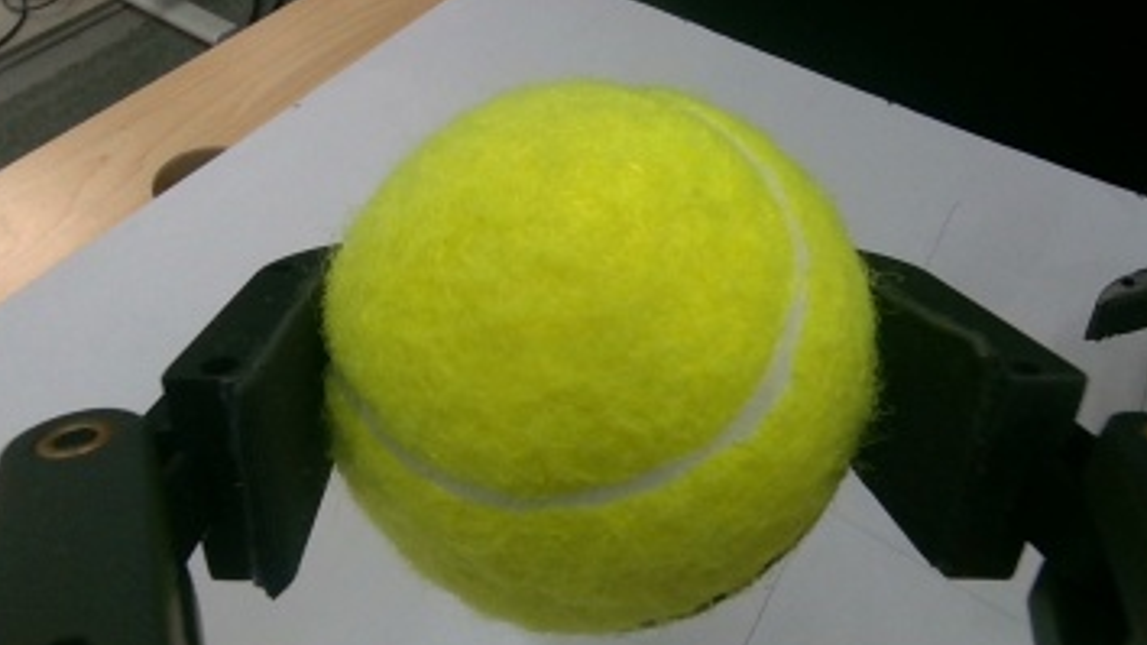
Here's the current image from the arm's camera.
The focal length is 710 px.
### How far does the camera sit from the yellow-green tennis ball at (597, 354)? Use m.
About 0.074 m from the camera.

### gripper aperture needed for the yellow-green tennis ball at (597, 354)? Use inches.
Something like 2.6 in.

